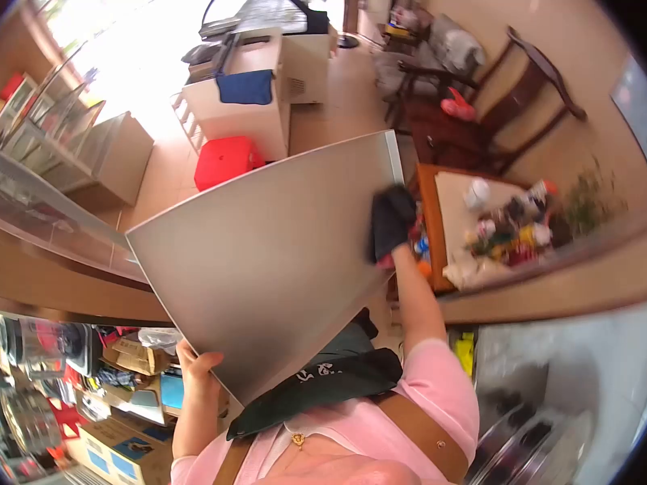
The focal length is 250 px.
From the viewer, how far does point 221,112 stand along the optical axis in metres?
1.080

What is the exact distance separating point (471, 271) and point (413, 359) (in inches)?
19.37

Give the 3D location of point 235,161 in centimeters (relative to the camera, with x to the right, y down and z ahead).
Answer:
(-46.4, -43.7, 121.5)

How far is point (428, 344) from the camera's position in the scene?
1.068 ft

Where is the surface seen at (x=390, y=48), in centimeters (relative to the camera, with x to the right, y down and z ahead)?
(69.4, -191.9, 182.7)

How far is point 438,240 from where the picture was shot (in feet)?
2.736

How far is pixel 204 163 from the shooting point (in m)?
1.180

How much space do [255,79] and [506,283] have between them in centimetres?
125.3

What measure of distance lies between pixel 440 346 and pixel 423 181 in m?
0.752

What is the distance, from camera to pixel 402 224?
58.5 centimetres

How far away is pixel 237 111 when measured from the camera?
1083 millimetres

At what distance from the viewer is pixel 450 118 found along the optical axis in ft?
4.158

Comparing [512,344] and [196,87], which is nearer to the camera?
[512,344]

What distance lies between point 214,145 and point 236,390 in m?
1.212

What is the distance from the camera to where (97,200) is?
4.543 ft

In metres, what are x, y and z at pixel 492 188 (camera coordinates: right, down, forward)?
(0.901, -0.294, 1.069)

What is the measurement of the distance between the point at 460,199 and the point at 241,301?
0.869 metres

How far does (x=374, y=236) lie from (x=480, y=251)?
380mm

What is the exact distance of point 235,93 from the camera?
3.156 feet
